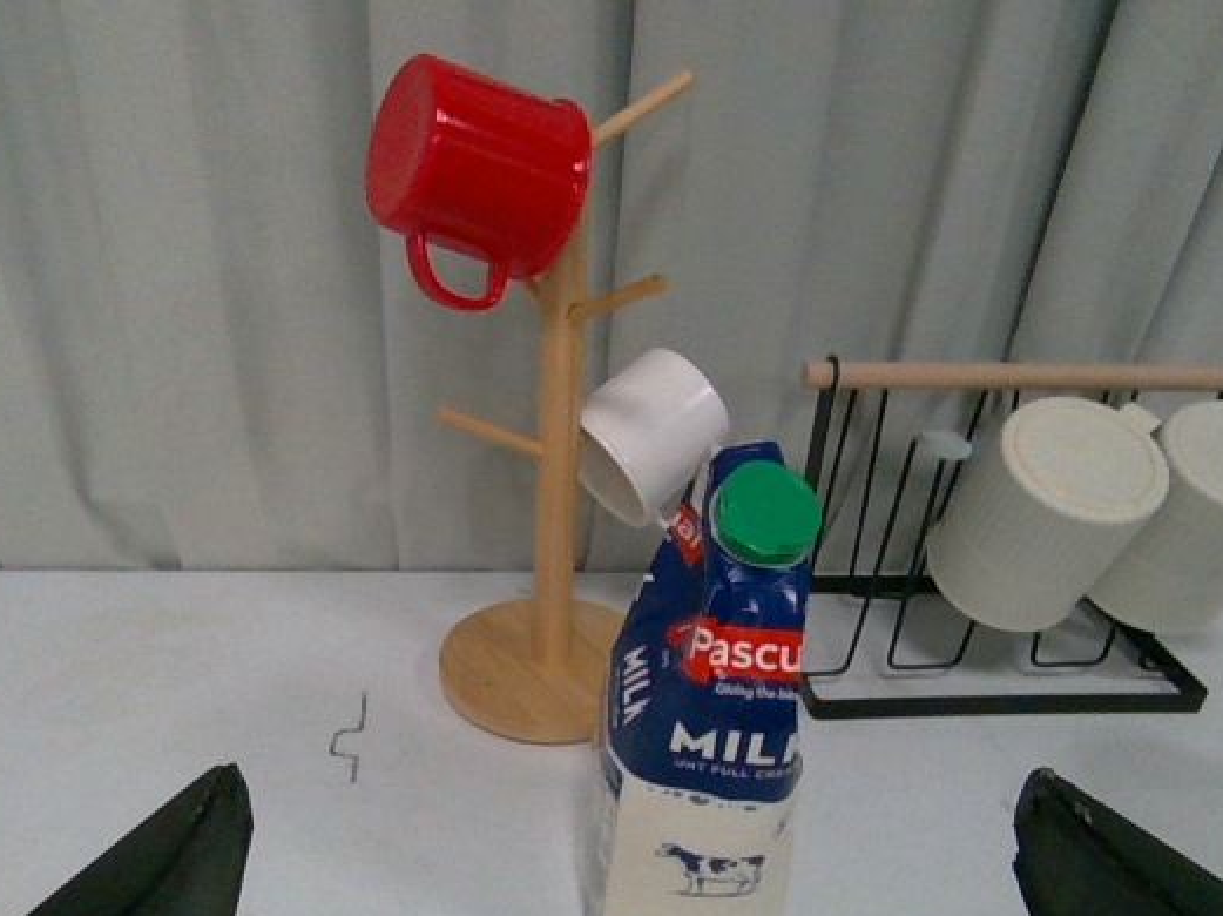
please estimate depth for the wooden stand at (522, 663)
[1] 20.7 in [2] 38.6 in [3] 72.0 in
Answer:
[1]
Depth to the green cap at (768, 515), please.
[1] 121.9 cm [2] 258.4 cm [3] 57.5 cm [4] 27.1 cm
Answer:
[4]
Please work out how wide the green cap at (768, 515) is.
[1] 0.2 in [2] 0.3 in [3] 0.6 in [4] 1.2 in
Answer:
[4]
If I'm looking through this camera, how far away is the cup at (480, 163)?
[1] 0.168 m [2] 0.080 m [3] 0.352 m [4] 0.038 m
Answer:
[3]
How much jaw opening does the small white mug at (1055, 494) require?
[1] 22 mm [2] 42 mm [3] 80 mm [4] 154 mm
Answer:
[3]
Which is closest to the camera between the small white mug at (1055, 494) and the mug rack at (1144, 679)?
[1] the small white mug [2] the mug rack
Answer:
[1]
